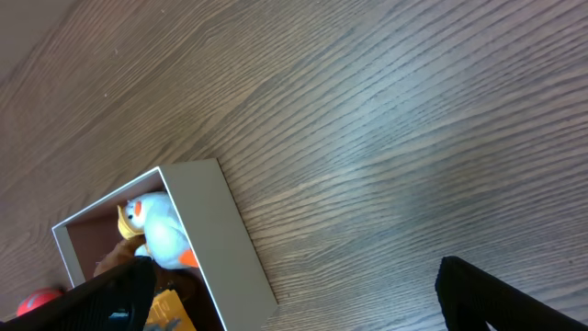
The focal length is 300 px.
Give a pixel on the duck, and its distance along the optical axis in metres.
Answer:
(161, 229), 0.317 metres

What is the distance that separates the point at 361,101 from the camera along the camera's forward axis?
292 millimetres

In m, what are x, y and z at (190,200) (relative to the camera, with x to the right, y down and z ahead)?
(-0.100, 0.036, 0.296)

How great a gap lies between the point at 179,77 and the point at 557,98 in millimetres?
381

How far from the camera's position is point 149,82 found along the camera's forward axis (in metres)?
0.389

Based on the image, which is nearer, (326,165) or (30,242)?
(326,165)

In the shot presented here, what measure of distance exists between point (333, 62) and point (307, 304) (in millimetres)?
265

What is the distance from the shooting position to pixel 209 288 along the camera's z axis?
0.895 ft

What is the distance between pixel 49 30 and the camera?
0.455 meters

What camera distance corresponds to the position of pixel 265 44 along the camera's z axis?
32.3cm

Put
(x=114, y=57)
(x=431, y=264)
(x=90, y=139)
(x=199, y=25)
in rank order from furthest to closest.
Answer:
(x=90, y=139)
(x=114, y=57)
(x=199, y=25)
(x=431, y=264)

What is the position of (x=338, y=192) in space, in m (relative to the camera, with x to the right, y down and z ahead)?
(0.049, 0.029, 0.309)

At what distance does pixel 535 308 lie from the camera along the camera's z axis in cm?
6.0

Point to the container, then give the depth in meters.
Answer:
[226, 229], 0.328 meters

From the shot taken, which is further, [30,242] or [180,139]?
[30,242]

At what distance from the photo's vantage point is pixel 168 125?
1.262ft

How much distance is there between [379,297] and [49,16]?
59.6 centimetres

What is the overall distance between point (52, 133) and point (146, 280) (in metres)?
0.520

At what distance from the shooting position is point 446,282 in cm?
8.8
